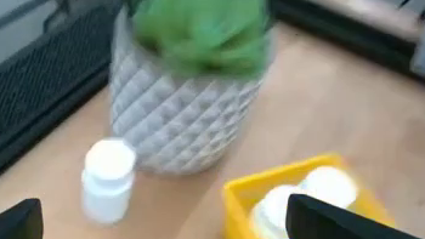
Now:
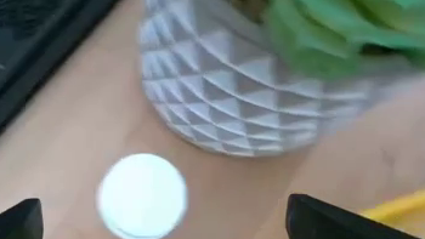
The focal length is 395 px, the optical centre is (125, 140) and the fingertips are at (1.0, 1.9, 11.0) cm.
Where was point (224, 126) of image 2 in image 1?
[168, 148]
